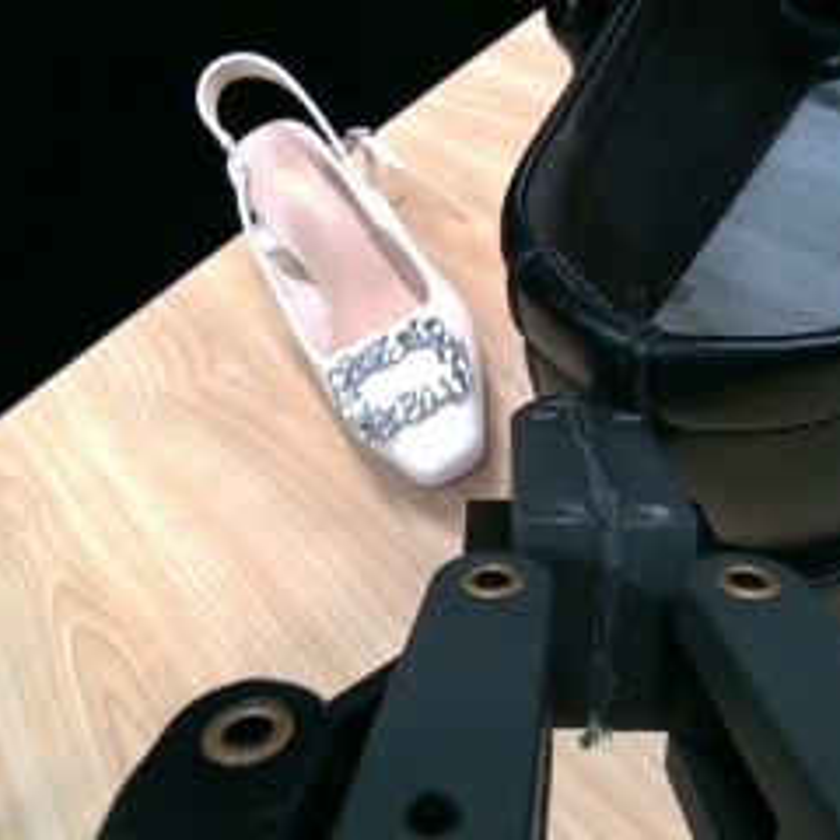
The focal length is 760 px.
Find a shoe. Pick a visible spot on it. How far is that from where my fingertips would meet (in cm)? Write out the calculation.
Where the fingertips would meet: pixel (572, 463), depth ≈ 11.2 cm
Shoe: pixel (372, 306), depth ≈ 37.4 cm
Forward = object depth − fingertip depth = 37.4 − 11.2 = 26.2 cm
Right of the fingertips ≈ -7.7 cm
Down from the fingertips ≈ -6.2 cm
Distance = √(forward² + right² + down²) = √(26.2² + (-7.7)² + (-6.2)²) = 28.0 cm
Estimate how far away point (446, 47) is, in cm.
71.0
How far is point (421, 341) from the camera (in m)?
0.318
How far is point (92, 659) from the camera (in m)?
0.326
